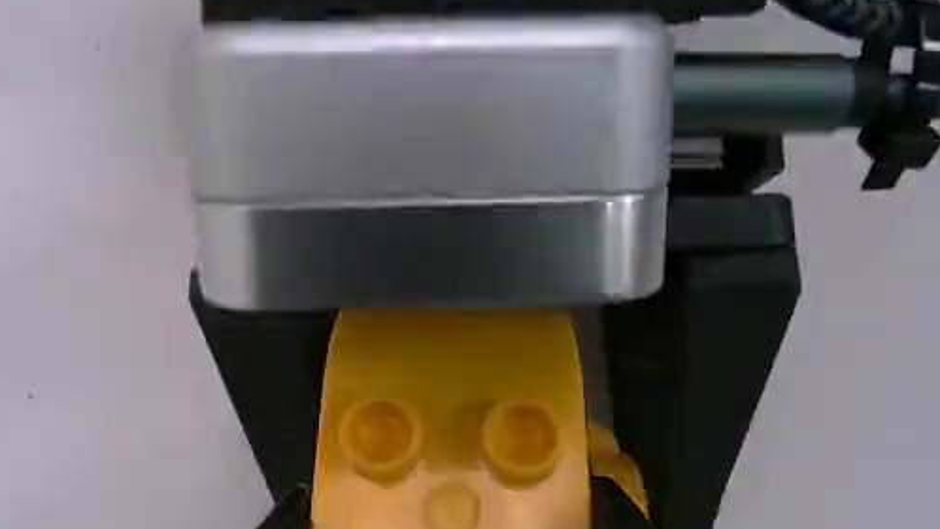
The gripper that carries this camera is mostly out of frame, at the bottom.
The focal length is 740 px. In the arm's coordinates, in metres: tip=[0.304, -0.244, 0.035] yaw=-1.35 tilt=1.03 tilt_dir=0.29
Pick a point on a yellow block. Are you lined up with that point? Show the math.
Yellow block: pixel (452, 512)
Going straight down, the gripper lands at: (452, 522)
Offset right in the image ≈ 0.001 m
Offset up in the image ≈ -0.001 m
Image right, in the arm's axes = (cos(yaw), sin(yaw)) = (cos(-1.35), sin(-1.35)) = (0.219, -0.976)
Image up, in the arm's axes = (-sin(yaw), cos(yaw)) = (0.976, 0.219)
Move = offset right × image right + offset up × image up = 0.001 × (0.219, -0.976) + (-0.001) × (0.976, 0.219) = (-0.001, -0.001) m
Goal = tip + move = (0.304, -0.244) + (-0.001, -0.001) = (0.303, -0.245) m
Distance to move = √((-0.001)² + (-0.001)²) = 0.001 m
Lined up (within 0.02 m)? 0.001 < 0.02, so yes
